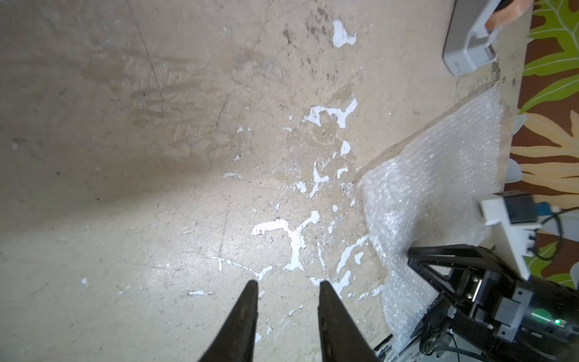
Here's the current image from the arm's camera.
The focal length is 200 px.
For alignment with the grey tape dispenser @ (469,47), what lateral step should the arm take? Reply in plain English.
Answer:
Something like 23 cm right.
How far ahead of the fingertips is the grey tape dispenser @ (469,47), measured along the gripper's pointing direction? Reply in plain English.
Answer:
Around 24 cm to go.
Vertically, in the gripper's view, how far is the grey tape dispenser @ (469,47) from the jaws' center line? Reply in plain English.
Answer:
Go 11 cm up.
